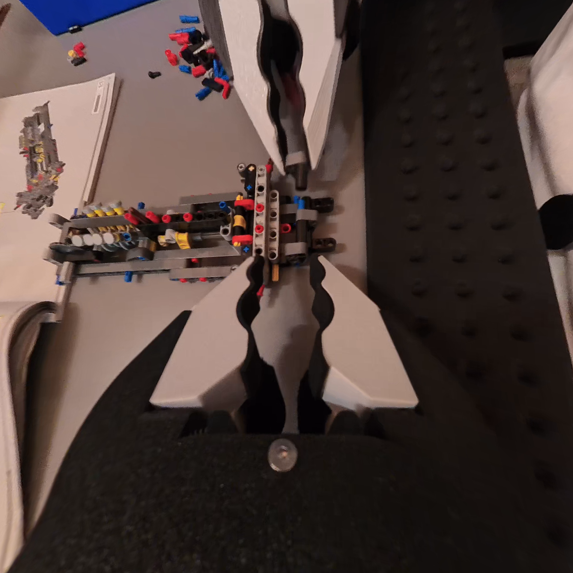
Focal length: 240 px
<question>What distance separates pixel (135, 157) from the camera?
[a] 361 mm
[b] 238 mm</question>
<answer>b</answer>
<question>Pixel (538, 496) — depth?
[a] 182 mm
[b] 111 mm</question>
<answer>b</answer>
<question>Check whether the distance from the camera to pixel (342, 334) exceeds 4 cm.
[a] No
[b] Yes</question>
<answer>b</answer>
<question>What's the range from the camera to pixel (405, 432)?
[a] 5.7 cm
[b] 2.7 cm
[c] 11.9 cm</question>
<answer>a</answer>
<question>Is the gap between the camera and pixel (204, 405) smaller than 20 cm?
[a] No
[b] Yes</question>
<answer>b</answer>
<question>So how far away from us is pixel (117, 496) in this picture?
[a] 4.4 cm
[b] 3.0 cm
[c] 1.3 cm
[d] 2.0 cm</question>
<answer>a</answer>
